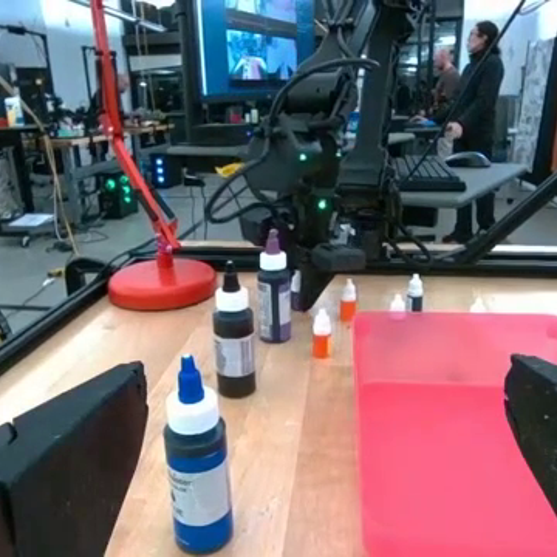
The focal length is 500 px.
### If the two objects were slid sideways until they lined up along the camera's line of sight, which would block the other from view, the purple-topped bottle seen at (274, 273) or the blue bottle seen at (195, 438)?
the blue bottle

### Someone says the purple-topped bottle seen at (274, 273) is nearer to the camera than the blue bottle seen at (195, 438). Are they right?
no

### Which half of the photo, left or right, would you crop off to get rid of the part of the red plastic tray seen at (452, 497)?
right

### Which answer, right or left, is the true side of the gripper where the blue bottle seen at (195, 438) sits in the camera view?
left

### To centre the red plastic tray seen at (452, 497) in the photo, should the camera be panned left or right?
right

